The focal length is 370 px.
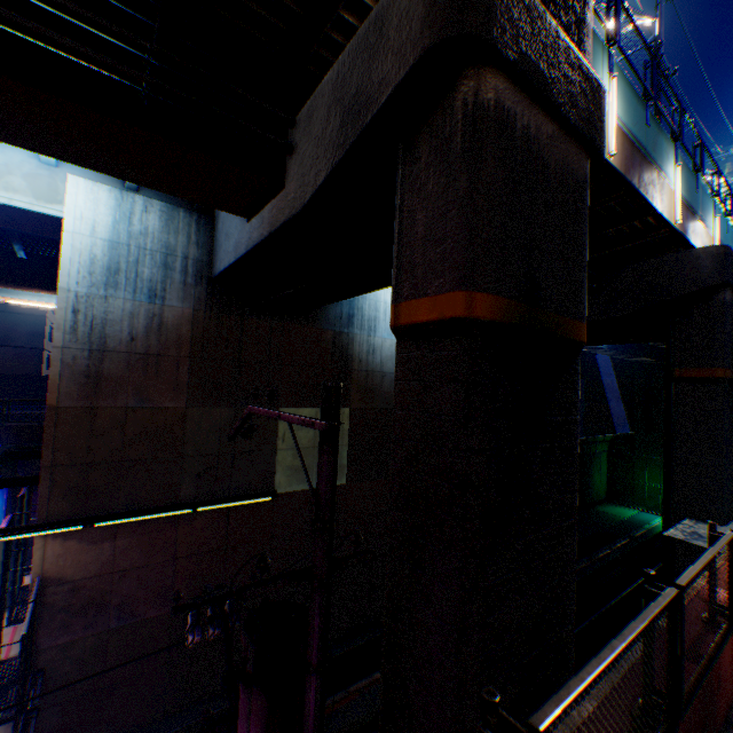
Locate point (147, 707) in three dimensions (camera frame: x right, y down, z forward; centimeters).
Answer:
(-626, 972, 1045)

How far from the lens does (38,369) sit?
110ft

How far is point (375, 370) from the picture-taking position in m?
15.5

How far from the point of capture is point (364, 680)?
12.4 meters

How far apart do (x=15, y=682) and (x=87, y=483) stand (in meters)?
6.14

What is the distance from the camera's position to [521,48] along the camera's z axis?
15.5ft

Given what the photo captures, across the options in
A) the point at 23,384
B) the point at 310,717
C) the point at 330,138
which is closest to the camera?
the point at 310,717

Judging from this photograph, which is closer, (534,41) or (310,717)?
(310,717)

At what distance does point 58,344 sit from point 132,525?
5.26 m

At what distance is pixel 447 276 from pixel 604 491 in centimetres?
3922

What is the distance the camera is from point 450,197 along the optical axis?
4508 millimetres

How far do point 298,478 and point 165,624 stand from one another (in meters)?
5.54

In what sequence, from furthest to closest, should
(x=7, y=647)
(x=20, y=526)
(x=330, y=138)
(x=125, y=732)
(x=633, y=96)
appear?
(x=7, y=647)
(x=125, y=732)
(x=633, y=96)
(x=20, y=526)
(x=330, y=138)

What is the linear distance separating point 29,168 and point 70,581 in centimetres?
1047

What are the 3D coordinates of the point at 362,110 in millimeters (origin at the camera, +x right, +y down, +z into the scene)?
(-57, -3656, 5234)

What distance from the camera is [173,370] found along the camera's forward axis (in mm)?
10930

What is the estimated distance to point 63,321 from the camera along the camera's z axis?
9422 millimetres

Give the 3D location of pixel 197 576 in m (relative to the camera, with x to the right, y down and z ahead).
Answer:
(-5.20, 6.47, 11.28)

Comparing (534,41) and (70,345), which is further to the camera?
(70,345)

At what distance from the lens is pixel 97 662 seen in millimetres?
9781

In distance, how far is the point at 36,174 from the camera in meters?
9.16

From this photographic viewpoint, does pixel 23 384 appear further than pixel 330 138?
Yes

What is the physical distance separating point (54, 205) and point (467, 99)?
34.4 feet
